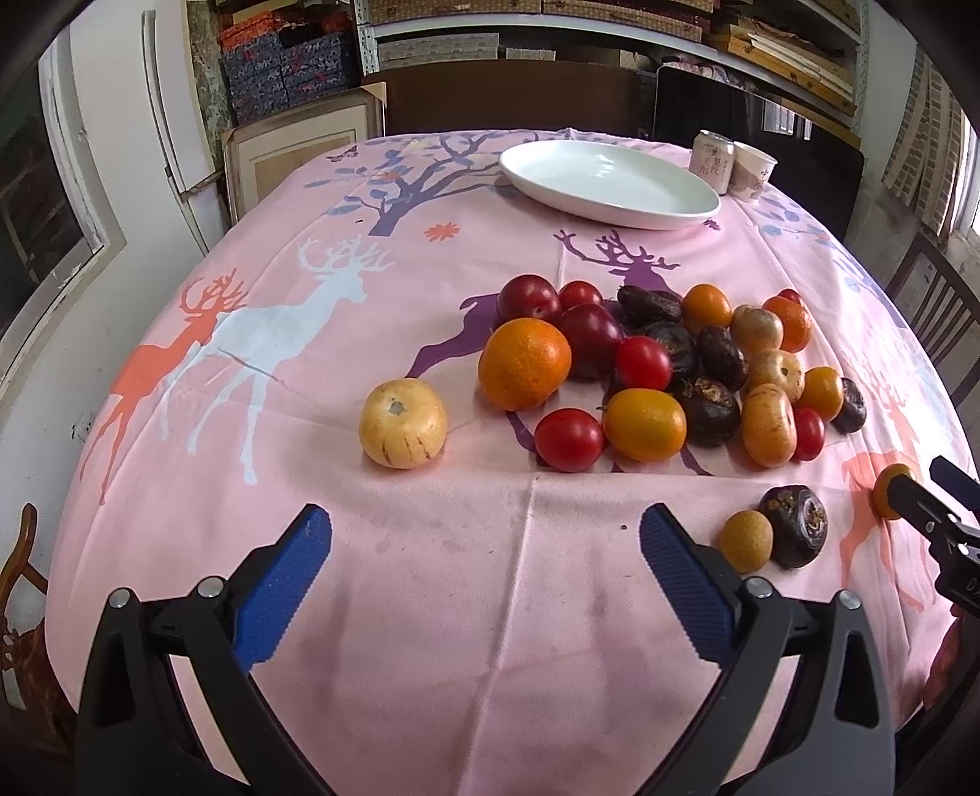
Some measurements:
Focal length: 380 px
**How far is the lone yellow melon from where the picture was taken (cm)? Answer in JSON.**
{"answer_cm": 15.7}

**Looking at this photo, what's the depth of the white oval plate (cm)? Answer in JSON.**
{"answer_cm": 38.2}

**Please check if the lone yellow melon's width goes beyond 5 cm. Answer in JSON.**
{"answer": false}

